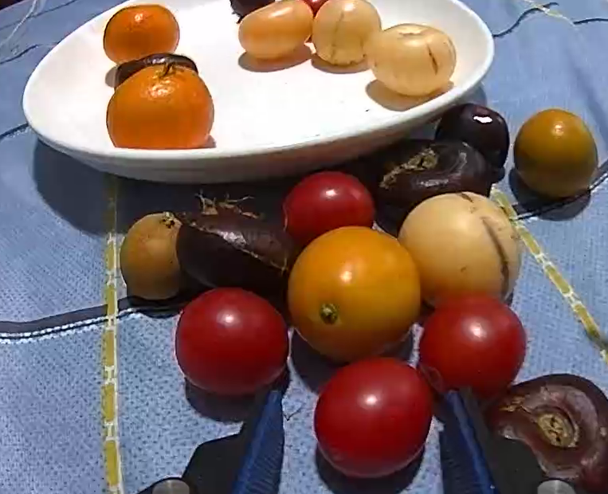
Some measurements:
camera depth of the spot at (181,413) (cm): 14
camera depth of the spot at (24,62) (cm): 36
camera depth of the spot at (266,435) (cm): 10
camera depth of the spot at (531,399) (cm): 11
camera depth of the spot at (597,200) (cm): 18
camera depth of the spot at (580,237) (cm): 17
